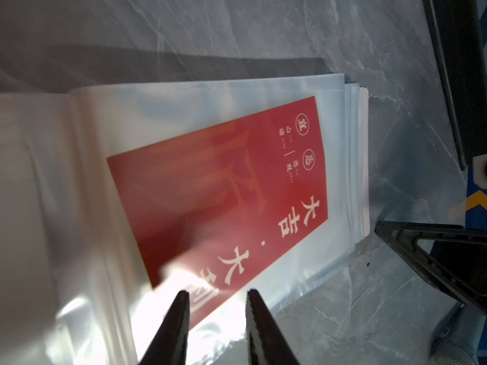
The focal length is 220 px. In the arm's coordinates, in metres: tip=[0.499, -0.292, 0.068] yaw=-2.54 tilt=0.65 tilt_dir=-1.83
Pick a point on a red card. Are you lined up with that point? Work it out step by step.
Red card: pixel (223, 192)
Going straight down, the gripper lands at: (195, 275)
Error right in the picture ≈ 0.017 m
Error up in the picture ≈ 0.041 m
Picture right, in the arm's axes = (cos(yaw), sin(yaw)) = (cos(-2.54), sin(-2.54)) = (-0.824, -0.566)
Picture up, in the arm's axes = (-sin(yaw), cos(yaw)) = (0.566, -0.824)
Move = error right × picture right + error up × picture up = 0.017 × (-0.824, -0.566) + 0.041 × (0.566, -0.824) = (0.009, -0.043) m
Target = tip + move = (0.499, -0.292) + (0.009, -0.043) = (0.508, -0.335) m
Length of the move = √(0.009² + (-0.043)²) = 0.044 m
Lined up (within 0.02 m)? 0.044 ≥ 0.02, so no
